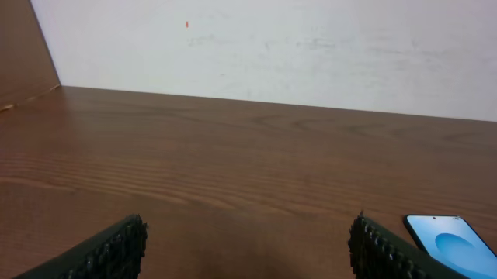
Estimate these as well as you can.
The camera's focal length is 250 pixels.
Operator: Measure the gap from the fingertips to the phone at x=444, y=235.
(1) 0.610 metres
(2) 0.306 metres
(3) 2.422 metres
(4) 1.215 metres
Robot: 2
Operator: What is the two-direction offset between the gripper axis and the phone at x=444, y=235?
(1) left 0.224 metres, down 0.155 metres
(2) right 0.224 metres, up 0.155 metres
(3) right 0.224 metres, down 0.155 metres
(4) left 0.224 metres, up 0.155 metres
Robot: 3
